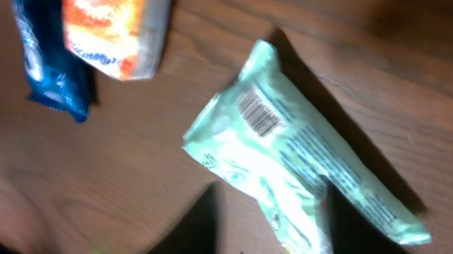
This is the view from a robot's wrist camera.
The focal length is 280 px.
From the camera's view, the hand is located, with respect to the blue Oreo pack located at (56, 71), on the right.
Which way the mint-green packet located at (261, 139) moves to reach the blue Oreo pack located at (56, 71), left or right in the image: left.
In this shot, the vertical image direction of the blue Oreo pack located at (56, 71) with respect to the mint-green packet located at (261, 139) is up.
